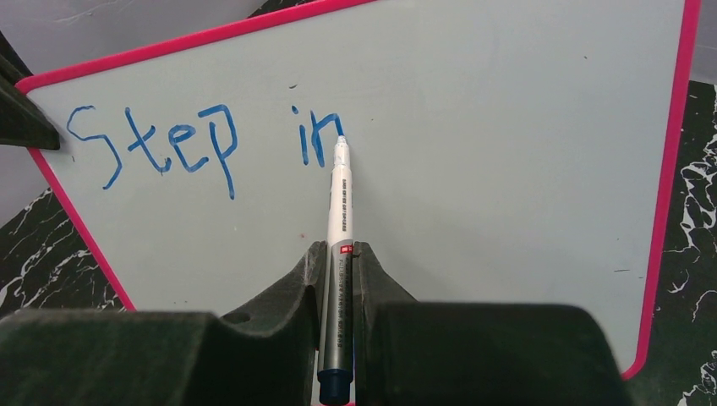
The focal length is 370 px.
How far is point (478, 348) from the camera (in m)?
0.031
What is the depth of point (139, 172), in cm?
21.1
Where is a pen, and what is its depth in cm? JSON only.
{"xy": [335, 370], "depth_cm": 9.7}
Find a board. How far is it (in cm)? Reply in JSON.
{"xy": [496, 99], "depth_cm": 18.0}
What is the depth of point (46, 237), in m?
0.484
